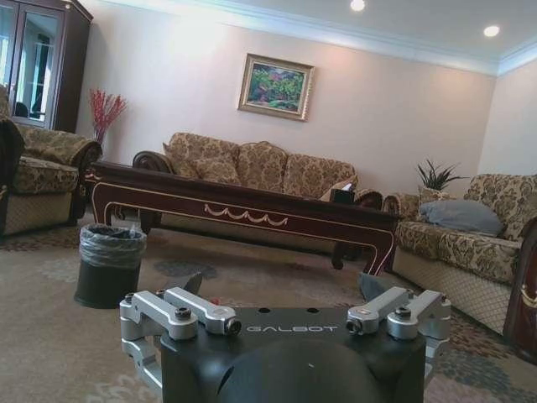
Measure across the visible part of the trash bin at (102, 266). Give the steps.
Physical size: about 20.3 cm
Opposite edges: (80, 264), (138, 271)
Apparent size = sqrt((138 - 80)^2 + (271 - 264)^2) = 58 px
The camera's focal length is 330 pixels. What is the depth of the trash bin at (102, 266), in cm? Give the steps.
Distance from the camera = focal length * physical size / apparent size = 330 * 20.3 / 58 = 115.5 cm
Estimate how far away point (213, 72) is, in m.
3.767
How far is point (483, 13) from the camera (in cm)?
315.5
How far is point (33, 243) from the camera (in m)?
1.818
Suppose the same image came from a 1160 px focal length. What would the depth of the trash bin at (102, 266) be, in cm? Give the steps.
Distance from the camera = focal length * physical size / apparent size = 1160 * 20.3 / 58 = 406.0 cm
